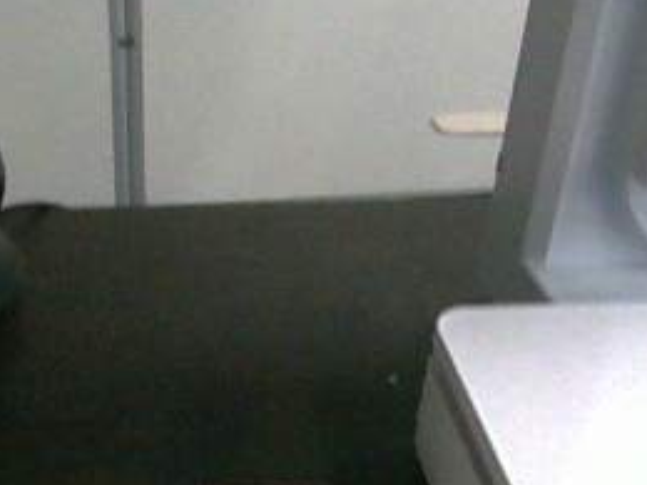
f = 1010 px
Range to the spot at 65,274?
25.7 inches from the camera.
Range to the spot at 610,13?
20.2 inches from the camera.
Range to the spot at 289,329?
24.3 inches from the camera.
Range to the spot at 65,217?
28.4 inches from the camera.
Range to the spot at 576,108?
21.2 inches from the camera.
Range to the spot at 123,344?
23.3 inches from the camera.
